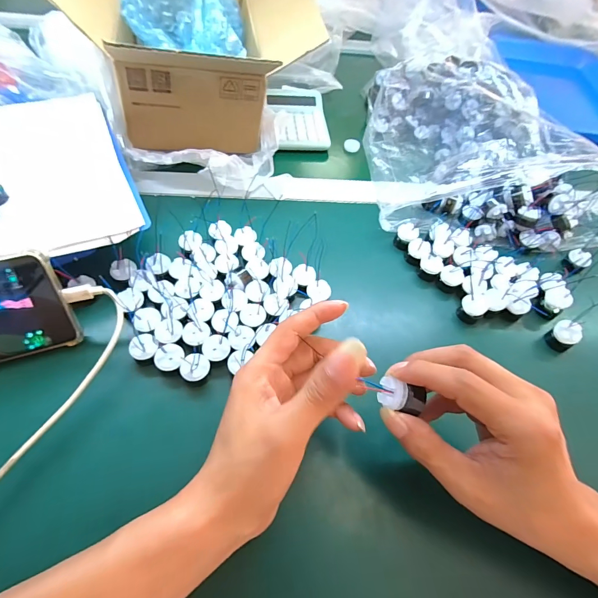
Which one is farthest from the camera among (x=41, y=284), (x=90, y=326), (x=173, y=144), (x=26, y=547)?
(x=173, y=144)

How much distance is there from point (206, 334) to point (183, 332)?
0.018 metres

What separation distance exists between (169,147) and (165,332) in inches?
9.72

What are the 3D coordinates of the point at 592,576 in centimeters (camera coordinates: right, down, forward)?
(16.3, 15.4, 19.5)

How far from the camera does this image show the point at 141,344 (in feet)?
0.908

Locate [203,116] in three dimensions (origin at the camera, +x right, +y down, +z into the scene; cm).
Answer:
(-10.7, -20.6, 39.7)

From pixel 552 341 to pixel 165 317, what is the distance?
0.341 m

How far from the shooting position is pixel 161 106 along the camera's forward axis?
377mm

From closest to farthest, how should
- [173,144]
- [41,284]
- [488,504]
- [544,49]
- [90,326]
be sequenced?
1. [488,504]
2. [41,284]
3. [90,326]
4. [173,144]
5. [544,49]

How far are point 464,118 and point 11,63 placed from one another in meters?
0.535

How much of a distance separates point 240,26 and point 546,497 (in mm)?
553

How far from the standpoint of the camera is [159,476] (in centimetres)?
24.7

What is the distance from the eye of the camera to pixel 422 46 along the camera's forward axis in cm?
56.2

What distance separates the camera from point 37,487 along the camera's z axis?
226 millimetres

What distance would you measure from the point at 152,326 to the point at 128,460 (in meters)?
0.100

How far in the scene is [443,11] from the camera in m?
0.539

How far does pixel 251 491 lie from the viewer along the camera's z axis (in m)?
0.172

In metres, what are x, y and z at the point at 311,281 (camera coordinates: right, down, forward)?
(0.012, -0.016, 0.324)

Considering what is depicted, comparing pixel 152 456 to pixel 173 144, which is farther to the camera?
pixel 173 144

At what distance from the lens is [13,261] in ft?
0.804

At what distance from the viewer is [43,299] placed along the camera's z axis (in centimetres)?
26.2

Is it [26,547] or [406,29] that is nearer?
[26,547]

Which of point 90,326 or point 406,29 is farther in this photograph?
point 406,29
